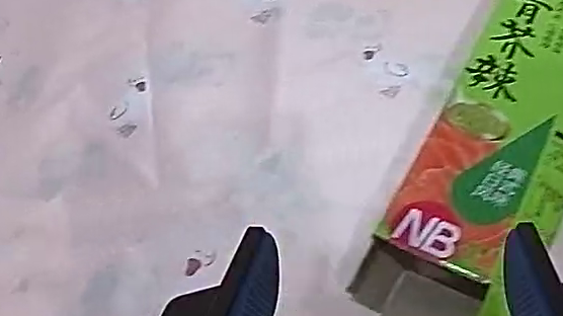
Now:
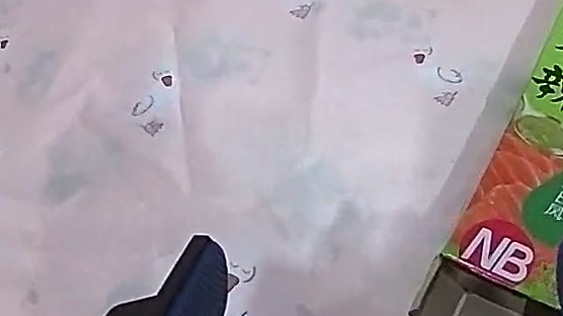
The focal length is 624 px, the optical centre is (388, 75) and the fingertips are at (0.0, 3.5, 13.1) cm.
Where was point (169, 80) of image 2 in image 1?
[143, 86]
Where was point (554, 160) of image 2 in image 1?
[484, 144]
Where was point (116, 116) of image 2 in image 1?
[95, 122]
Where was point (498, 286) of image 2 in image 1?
[427, 262]
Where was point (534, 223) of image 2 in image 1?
[462, 203]
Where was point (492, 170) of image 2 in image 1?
[423, 155]
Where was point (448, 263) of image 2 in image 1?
[381, 242]
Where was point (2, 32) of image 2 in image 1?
out of view
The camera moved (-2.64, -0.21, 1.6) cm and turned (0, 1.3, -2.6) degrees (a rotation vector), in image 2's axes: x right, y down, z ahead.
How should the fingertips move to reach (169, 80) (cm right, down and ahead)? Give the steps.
Match in image 1: (143, 86)
Lens distortion: too large to triangulate
Estimated depth ~ 24.9 cm
Right of the camera ~ -9.1 cm
Down from the camera ~ 0.2 cm
From the fingertips = (right, down, depth) - fingertips = (-9.1, 0.2, 24.9) - (0.0, 3.5, 13.1) = (-9.1, -3.3, 11.8) cm
Between the fingers? no
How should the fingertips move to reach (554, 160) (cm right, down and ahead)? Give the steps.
Match in image 1: (484, 144)
Lens distortion: small
With the camera's turn undone = (484, 144) rotated by (0, -1.3, 2.6) degrees = (466, 148)
Disparity in x = 466 - 554 = -88 px
Pixels from centre = 466 - 388 = 78 px
Depth = (focal length * move right - pixels from centre * move ahead) / disparity = (624 * (-2.64) - 78 * 1.6) / (-88) = (-1647.36 - 124.8) / (-88) = -1772.16 / (-88) = 20.1 cm
Right of the camera = (x - centre x) * depth / focal length = (554 - 388) * 20.1 / 624 = 5.3 cm
Down from the camera = (y - centre y) * depth / focal length = (160 - 75) * 20.1 / 624 = 2.7 cm
From the fingertips = (right, down, depth) - fingertips = (5.3, 2.7, 20.1) - (0.0, 3.5, 13.1) = (5.3, -0.8, 7.0) cm
Between the fingers? no
